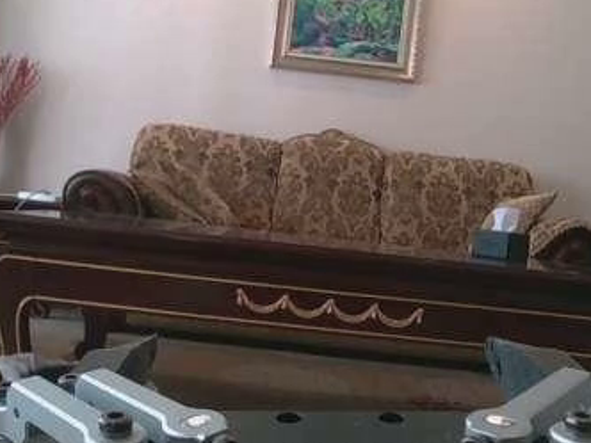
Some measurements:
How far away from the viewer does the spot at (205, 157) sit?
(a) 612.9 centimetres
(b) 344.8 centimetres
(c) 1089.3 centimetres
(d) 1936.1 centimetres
b
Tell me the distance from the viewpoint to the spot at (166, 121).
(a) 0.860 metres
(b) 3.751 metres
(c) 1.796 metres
b
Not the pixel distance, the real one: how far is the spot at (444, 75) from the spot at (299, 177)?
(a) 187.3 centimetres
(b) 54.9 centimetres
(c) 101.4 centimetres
c
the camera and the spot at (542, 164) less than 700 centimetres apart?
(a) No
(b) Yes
b
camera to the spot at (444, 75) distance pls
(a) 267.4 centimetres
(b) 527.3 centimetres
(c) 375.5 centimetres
c
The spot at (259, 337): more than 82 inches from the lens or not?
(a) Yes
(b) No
a
